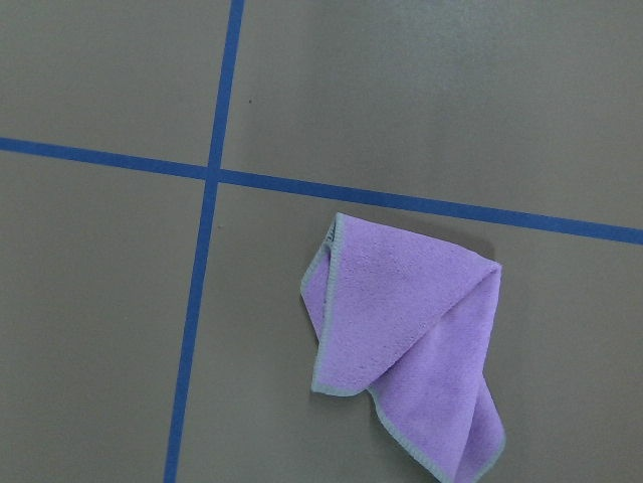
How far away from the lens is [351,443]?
348mm

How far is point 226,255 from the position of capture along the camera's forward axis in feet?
1.16

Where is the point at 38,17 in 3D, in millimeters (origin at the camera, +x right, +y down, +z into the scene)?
(-224, -175, 364)

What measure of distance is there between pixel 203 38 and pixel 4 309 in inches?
10.62

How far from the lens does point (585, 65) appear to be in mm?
315

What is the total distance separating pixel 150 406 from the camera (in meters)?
0.36

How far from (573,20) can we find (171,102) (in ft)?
0.96

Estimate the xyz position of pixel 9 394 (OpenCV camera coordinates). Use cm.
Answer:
(-25.7, 12.7, 38.0)

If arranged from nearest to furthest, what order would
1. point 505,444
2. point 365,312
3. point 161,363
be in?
point 365,312 → point 505,444 → point 161,363

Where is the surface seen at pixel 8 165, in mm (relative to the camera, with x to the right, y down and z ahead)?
(-253, -60, 372)

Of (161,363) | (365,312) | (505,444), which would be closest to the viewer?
(365,312)

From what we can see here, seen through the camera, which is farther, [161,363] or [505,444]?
[161,363]

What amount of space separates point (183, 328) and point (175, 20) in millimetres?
234

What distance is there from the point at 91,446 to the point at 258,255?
8.18 inches

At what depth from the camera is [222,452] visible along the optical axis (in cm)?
35.9

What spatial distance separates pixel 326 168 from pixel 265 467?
0.23m

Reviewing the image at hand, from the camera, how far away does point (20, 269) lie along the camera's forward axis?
0.38 m

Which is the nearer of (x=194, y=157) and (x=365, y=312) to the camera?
(x=365, y=312)

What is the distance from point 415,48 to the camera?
0.33 metres

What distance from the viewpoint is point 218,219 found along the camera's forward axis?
353 mm

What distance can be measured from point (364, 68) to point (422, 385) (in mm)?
224

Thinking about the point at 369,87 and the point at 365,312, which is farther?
the point at 369,87

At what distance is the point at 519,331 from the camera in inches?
12.94
